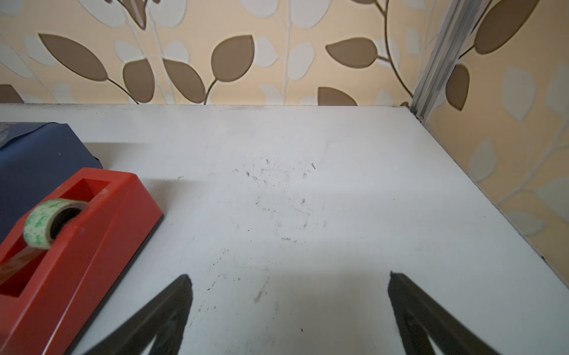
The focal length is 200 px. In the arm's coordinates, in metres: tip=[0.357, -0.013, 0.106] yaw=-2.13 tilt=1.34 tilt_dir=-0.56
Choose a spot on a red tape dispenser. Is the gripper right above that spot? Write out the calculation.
Red tape dispenser: at (71, 245)
Where the gripper would land: (290, 343)
Offset right in the image ≈ -0.162 m
Offset up in the image ≈ 0.040 m
Image right, in the arm's axes = (cos(yaw), sin(yaw)) = (cos(-2.13), sin(-2.13)) = (-0.531, -0.848)
Image up, in the arm's axes = (-sin(yaw), cos(yaw)) = (0.848, -0.531)
Move = offset right · image right + offset up · image up = -0.162 · (-0.531, -0.848) + 0.040 · (0.848, -0.531) = (0.120, 0.116) m
Goal = tip + move = (0.357, -0.013) + (0.120, 0.116) = (0.477, 0.103) m
Distance to move = √(0.120² + 0.116²) = 0.167 m
Lined up (within 0.02 m)? 0.167 ≥ 0.02, so no
